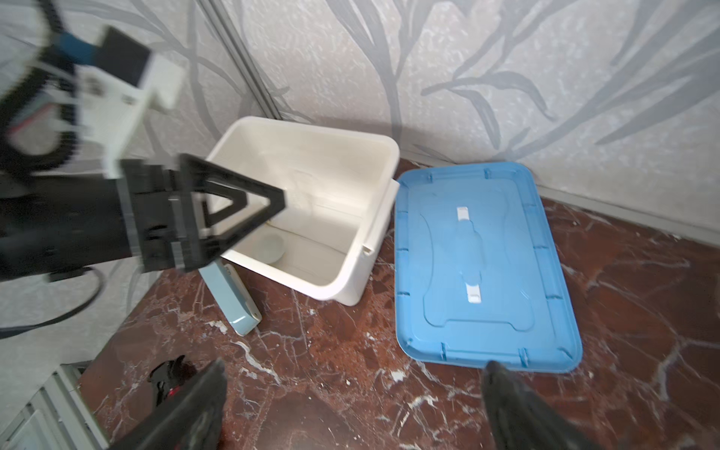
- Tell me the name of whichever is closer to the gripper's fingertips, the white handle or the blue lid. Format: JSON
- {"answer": "white handle"}
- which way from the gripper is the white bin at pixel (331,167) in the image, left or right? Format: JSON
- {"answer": "left"}
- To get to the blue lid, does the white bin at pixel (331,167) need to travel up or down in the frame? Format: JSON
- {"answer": "down"}
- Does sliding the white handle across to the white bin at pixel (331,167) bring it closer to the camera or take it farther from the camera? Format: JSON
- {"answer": "farther"}
